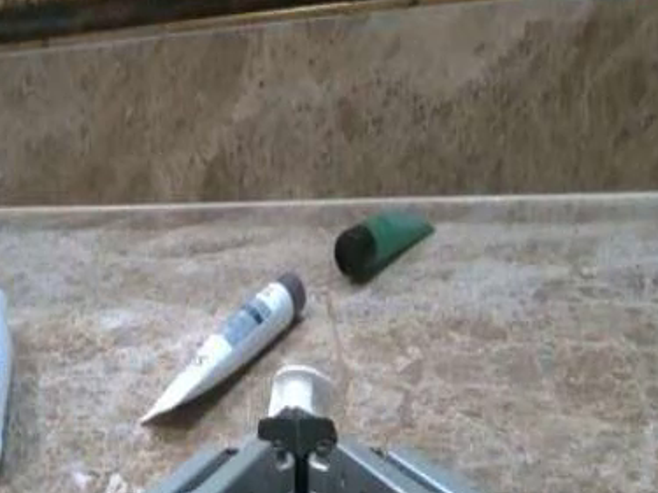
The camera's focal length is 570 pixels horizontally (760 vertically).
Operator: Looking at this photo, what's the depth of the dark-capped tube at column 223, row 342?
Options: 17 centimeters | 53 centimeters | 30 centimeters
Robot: 30 centimeters
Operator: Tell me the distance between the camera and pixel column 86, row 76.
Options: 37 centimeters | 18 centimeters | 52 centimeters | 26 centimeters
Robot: 52 centimeters
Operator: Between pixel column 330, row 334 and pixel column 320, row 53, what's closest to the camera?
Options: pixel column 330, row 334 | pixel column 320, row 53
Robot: pixel column 330, row 334
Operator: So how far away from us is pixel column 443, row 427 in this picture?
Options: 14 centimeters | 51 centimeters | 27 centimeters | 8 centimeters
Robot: 27 centimeters
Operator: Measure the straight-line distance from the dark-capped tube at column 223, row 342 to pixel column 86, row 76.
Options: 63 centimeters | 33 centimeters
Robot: 33 centimeters
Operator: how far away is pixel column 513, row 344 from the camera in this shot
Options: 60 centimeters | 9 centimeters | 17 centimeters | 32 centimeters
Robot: 32 centimeters
